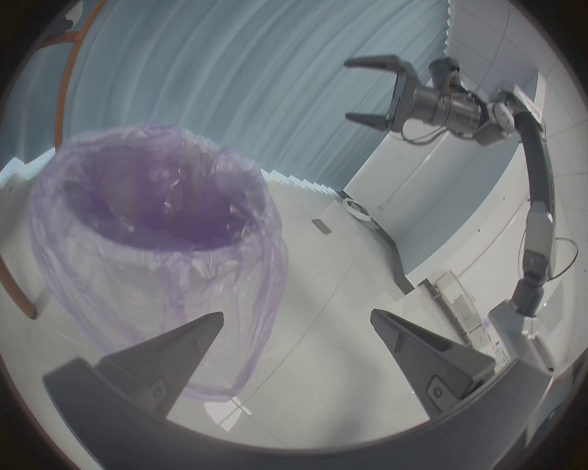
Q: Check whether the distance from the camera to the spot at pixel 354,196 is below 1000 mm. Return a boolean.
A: False
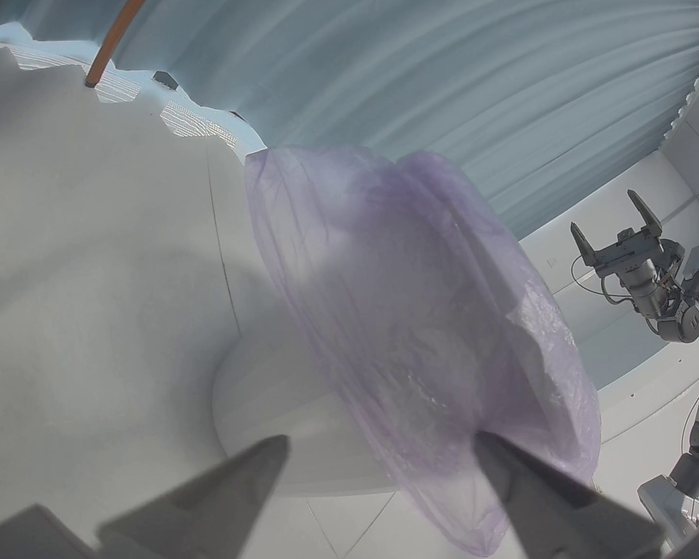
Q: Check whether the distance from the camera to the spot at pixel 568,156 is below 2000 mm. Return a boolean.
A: True
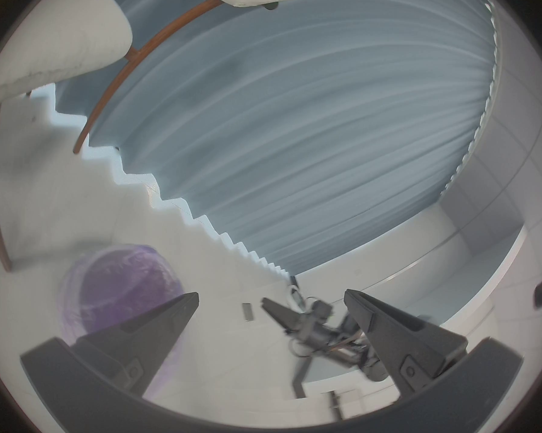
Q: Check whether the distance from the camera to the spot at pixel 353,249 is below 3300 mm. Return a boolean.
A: True
